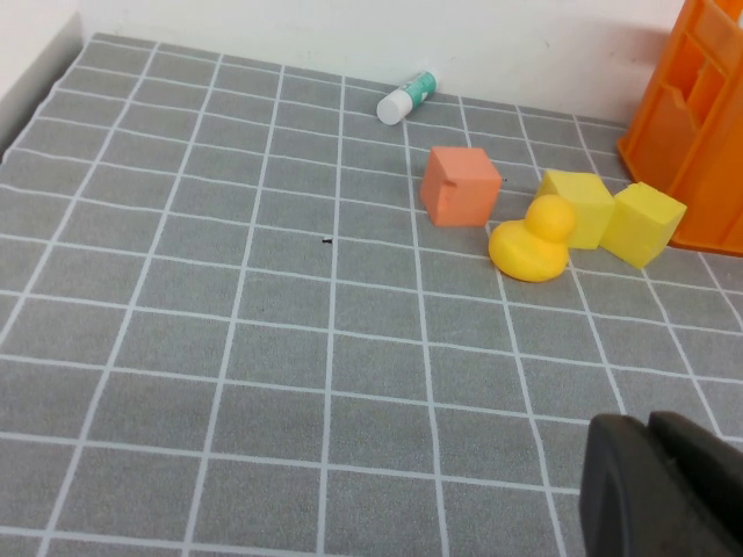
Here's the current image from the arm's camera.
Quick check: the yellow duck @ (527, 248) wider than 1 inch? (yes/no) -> yes
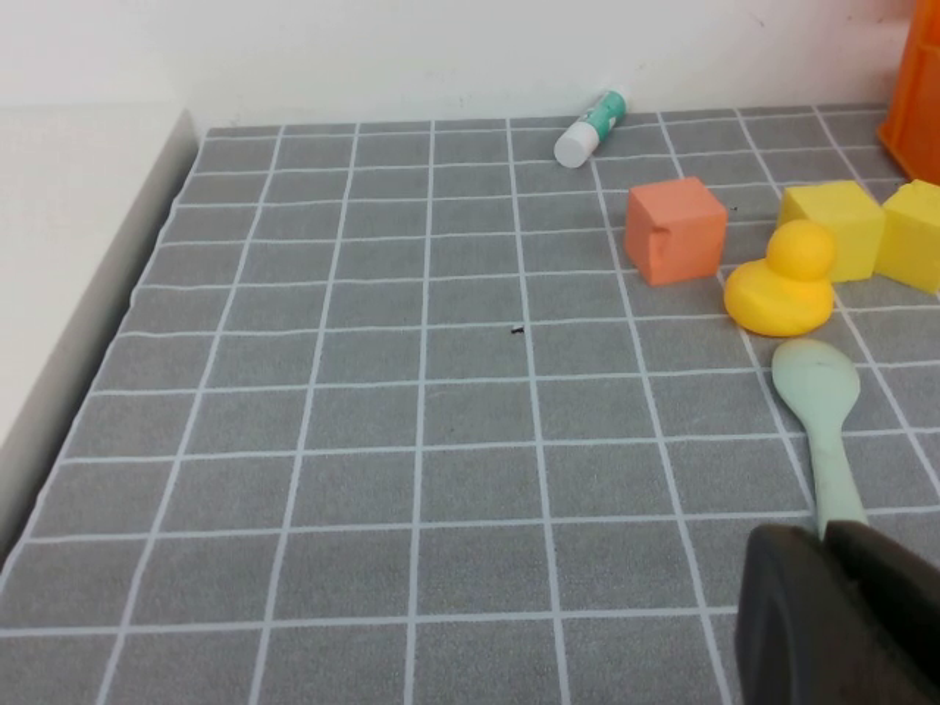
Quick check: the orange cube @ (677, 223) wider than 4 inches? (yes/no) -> no
